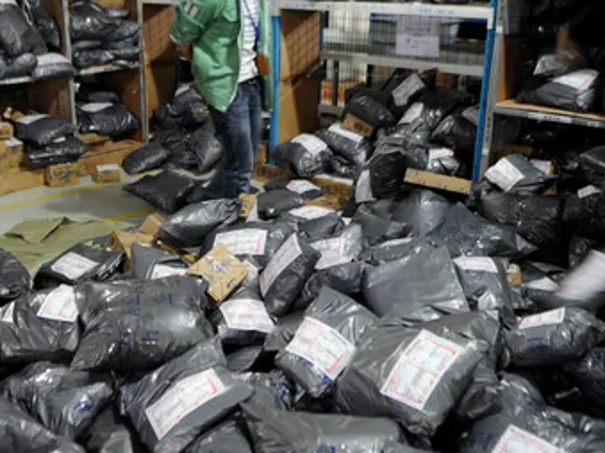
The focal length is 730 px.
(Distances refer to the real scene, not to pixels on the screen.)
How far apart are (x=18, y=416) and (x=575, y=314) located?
1.79 meters

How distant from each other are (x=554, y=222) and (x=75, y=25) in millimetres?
3771

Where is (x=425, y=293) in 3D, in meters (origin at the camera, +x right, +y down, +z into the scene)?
(0.44, 0.24, 2.69)

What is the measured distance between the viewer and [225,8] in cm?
385

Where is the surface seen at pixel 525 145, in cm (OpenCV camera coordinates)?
(127, -46, 437)

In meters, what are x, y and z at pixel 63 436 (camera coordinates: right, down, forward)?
(-0.71, 0.63, 2.11)

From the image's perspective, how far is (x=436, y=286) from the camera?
271 centimetres

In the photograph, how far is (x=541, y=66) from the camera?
4075 millimetres

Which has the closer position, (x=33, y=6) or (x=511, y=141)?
(x=511, y=141)

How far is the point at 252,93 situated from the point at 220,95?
0.23m

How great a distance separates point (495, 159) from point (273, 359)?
2.28 m

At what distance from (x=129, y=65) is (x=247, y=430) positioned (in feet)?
14.5

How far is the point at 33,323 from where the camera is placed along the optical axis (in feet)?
8.08

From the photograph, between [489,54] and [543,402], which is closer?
[543,402]

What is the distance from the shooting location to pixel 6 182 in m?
5.09

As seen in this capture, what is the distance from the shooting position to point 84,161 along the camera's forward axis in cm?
550

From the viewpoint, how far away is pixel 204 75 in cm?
400

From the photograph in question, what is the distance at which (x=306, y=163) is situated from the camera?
4766 mm

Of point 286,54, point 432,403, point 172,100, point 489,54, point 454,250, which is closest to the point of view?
point 432,403

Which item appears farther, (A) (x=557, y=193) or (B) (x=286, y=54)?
(B) (x=286, y=54)

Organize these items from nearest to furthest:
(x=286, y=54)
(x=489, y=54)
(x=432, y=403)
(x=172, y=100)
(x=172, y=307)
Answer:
(x=432, y=403) → (x=172, y=307) → (x=489, y=54) → (x=286, y=54) → (x=172, y=100)

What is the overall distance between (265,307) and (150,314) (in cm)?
49

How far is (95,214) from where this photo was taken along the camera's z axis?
4.69 meters
